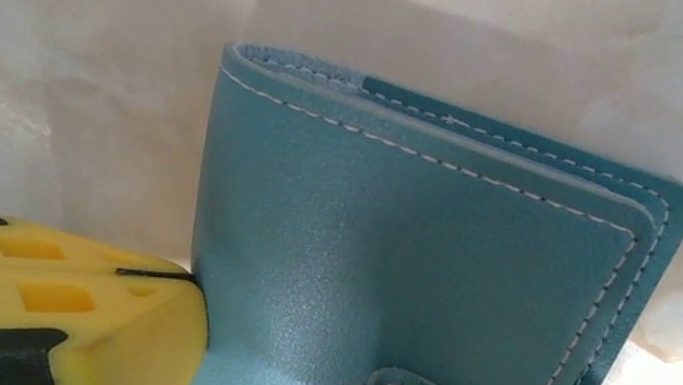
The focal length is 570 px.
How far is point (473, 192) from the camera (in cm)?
8.0
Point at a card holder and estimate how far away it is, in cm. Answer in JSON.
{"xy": [392, 237], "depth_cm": 8.6}
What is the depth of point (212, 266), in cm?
10.1
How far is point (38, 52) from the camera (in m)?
0.114
